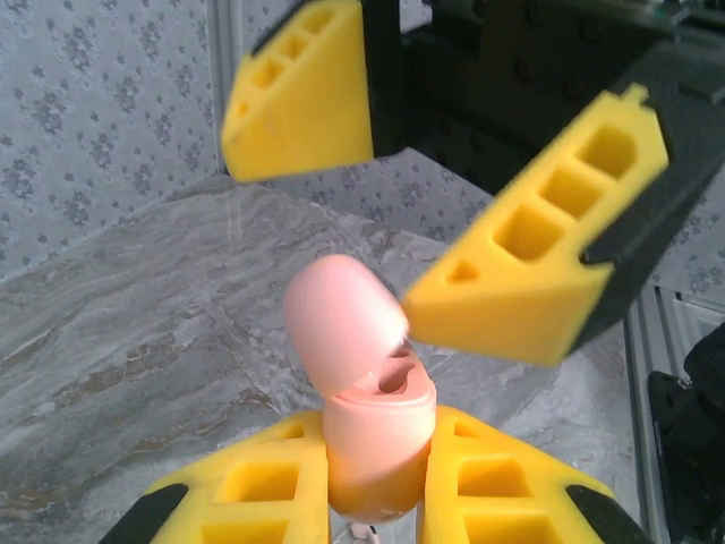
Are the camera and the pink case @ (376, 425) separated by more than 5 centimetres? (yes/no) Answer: yes
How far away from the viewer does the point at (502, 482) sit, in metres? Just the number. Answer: 0.069
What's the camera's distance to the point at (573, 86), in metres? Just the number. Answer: 0.119
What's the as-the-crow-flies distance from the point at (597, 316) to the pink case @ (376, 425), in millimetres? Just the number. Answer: 54
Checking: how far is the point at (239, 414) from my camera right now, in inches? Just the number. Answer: 16.3
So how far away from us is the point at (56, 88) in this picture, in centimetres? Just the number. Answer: 53.2
